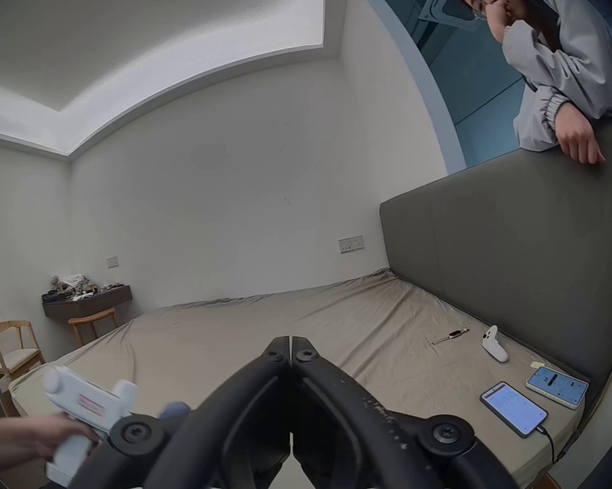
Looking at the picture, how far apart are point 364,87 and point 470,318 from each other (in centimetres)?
148.2

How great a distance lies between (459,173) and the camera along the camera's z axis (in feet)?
1.95

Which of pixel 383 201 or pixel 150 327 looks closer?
pixel 150 327

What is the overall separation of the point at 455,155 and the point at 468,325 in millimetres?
647

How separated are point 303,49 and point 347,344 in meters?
2.05

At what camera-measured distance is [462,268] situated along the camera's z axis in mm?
664

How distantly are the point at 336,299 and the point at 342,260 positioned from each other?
17.22 inches

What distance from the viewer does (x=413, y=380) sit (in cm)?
45.0

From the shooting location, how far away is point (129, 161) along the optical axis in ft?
5.21

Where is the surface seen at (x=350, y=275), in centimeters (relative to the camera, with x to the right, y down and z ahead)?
(32.2, 22.3, 160.9)

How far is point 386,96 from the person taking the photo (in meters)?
1.03

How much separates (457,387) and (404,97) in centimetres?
114.2

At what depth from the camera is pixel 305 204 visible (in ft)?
5.20

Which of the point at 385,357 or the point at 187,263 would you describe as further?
the point at 187,263

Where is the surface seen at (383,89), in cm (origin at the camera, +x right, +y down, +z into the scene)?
(44.7, -87.1, 102.7)

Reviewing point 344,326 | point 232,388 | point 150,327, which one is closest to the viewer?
point 232,388

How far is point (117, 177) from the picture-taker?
62.97 inches

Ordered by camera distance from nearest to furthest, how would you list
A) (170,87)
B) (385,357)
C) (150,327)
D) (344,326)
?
(385,357), (344,326), (150,327), (170,87)

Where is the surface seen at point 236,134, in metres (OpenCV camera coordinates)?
(-0.536, -0.866, 1.566)

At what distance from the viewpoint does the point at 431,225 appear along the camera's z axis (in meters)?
0.84

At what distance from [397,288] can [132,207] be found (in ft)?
7.19

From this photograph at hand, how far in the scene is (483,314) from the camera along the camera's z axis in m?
0.56
